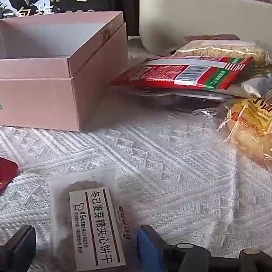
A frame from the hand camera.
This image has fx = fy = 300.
depth reading for the surface at [144, 84]:
27.8 cm
deeper object, the surface at [120, 84] vs the desk at [204, 178]:
the surface at [120, 84]
the surface at [227, 28] vs the open pink cardboard box at [20, 80] nearer:
the open pink cardboard box at [20, 80]
the white label at [91, 231] range from camera:
15.0 cm
farther item, the red-and-green wrapped packet at [184, 73] vs the surface at [130, 63]:
the surface at [130, 63]
